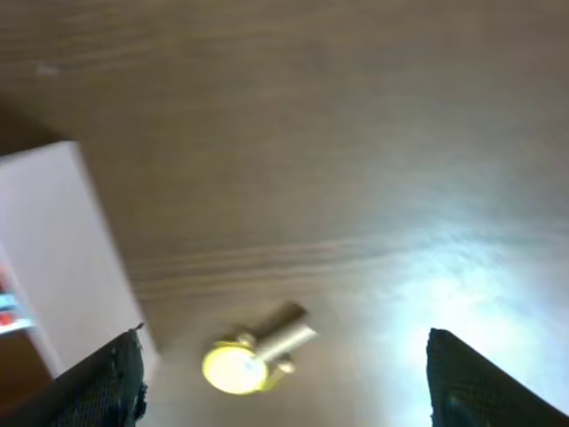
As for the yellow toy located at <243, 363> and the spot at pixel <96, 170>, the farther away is the yellow toy located at <243, 363>.
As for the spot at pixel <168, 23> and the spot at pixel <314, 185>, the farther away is the spot at pixel <314, 185>.
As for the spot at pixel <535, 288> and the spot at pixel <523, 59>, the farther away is the spot at pixel <535, 288>.
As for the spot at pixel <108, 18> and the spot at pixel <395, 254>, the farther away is the spot at pixel <395, 254>.
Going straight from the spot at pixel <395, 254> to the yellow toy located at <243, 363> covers 14.9 centimetres.
